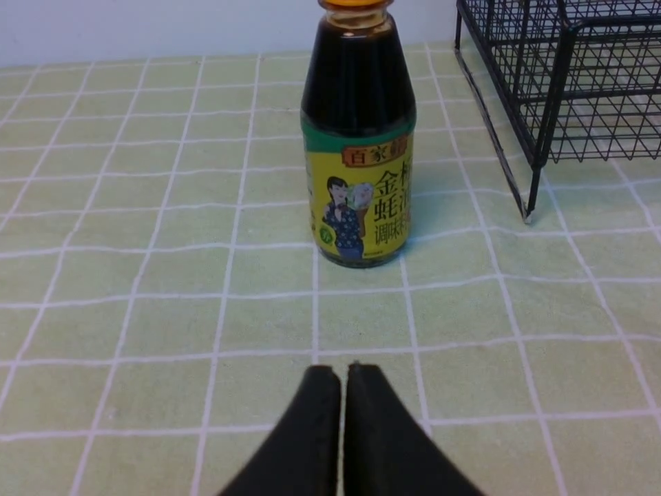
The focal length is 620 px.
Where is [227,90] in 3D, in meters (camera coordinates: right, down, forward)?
(-0.083, -0.127, 0.504)

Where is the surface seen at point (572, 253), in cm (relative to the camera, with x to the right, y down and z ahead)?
(13.3, 0.3, 34.3)

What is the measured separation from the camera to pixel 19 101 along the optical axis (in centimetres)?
50.3

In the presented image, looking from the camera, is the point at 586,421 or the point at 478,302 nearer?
the point at 586,421

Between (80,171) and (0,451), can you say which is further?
(80,171)

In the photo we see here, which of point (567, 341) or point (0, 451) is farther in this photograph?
point (567, 341)

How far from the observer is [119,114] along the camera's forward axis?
1.582 feet

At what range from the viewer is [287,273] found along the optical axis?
13.41 inches

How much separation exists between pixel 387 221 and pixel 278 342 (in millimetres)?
84

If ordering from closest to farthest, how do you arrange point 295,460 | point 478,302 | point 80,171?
point 295,460 < point 478,302 < point 80,171

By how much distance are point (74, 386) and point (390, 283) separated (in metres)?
0.163

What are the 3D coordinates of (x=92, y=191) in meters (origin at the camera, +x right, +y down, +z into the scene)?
(-0.155, -0.037, 0.406)

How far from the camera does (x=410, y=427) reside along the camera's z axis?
9.0cm

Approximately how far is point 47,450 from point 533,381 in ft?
0.702

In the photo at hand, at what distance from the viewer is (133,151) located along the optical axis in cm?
44.1

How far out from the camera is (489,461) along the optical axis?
0.828ft

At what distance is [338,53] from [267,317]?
13.3cm

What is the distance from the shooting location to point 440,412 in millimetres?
271

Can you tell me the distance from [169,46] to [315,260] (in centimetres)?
30.3

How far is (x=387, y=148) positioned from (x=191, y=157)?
0.188m

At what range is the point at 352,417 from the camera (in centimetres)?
9.7

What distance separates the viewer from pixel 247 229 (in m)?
0.371

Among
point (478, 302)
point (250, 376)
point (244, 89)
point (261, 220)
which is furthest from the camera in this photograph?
point (244, 89)
